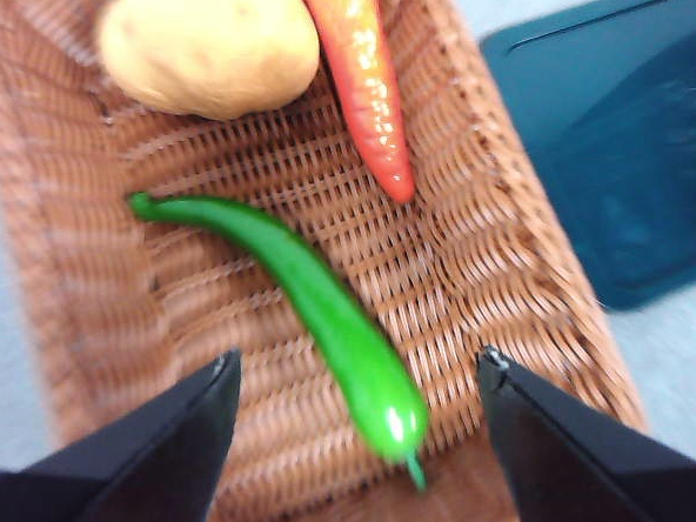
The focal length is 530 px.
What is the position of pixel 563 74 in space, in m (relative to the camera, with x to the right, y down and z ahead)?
(0.120, -0.104, 0.296)

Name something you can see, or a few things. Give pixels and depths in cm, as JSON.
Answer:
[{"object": "rounded yellow fruit", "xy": [206, 45], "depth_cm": 21.8}, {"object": "pepper", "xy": [329, 309], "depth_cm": 22.1}, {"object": "wicker basket", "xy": [483, 269], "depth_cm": 23.5}]

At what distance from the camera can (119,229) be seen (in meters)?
0.236

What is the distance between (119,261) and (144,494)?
0.163 meters

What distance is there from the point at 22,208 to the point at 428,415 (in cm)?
18.4

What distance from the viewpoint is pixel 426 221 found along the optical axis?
259mm

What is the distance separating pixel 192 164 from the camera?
26.1 cm

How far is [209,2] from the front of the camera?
0.717ft

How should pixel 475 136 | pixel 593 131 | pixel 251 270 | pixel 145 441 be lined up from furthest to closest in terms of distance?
pixel 593 131 → pixel 251 270 → pixel 475 136 → pixel 145 441

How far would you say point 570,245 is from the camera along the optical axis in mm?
273

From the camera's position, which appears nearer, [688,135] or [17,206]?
[17,206]

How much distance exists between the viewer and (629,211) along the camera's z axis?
28.0 cm

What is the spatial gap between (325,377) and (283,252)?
61 mm

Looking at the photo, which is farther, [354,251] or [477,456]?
[354,251]

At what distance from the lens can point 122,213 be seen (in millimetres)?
242

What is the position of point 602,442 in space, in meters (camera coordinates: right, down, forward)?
(0.040, 0.029, 0.084)

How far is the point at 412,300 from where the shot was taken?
254 mm

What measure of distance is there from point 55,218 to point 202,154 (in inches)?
3.04
